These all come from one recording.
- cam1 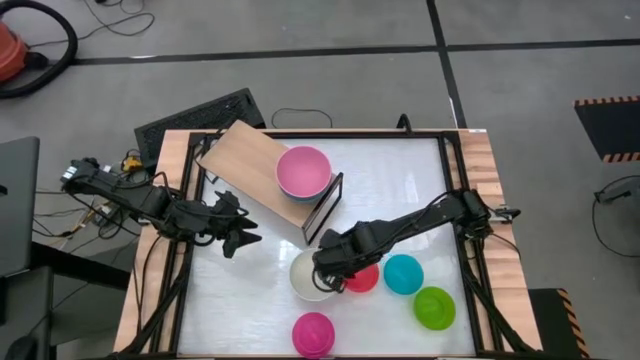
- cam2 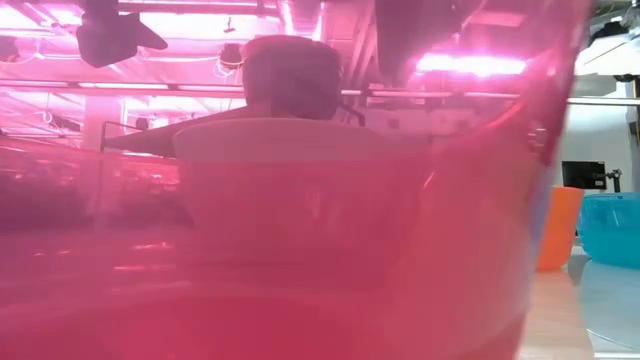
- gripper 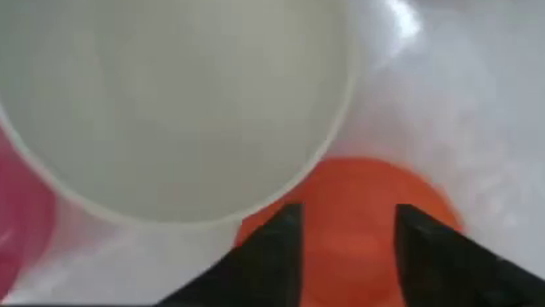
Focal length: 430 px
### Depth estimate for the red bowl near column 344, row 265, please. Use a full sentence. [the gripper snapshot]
The z-distance from the camera to the red bowl near column 344, row 265 is 9.4 inches.

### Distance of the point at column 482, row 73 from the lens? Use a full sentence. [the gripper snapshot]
The camera sees the point at column 482, row 73 at a depth of 9.2 inches.

